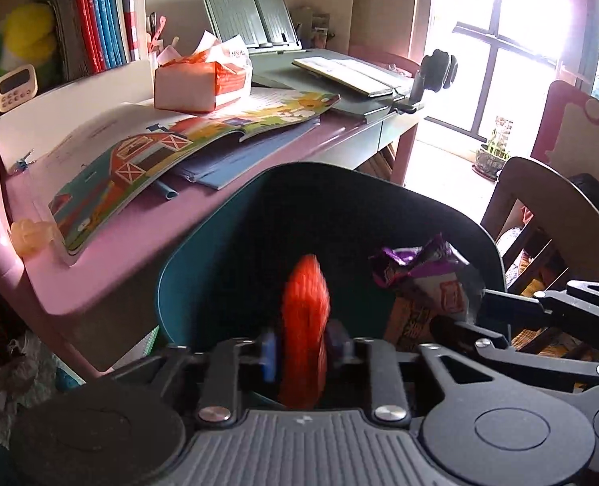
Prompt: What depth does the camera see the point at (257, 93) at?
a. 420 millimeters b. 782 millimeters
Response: a

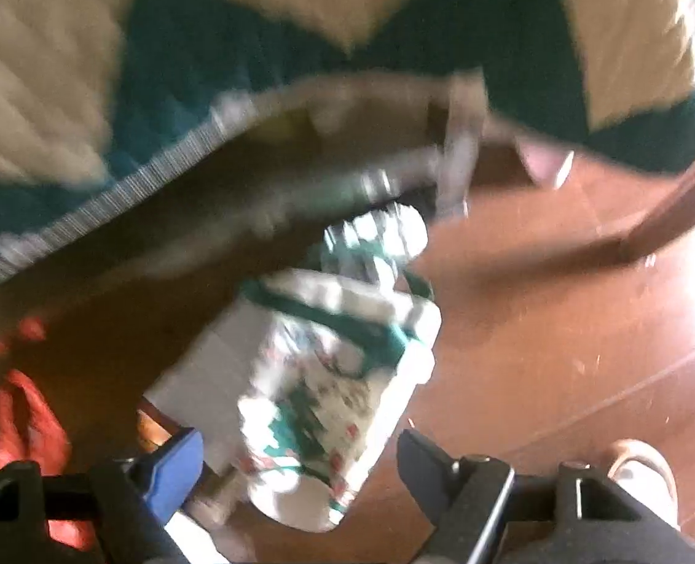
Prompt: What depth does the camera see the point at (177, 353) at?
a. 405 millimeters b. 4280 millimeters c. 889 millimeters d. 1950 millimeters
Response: a

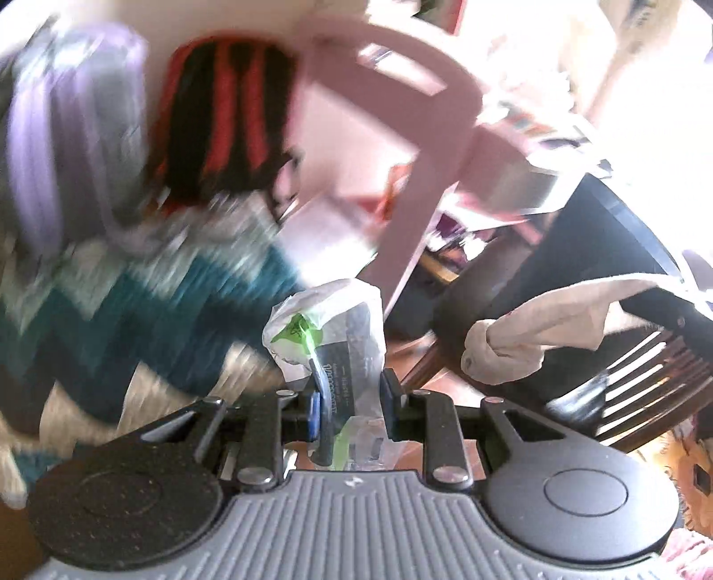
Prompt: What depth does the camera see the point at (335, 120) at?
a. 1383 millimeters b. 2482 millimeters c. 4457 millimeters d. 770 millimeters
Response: d

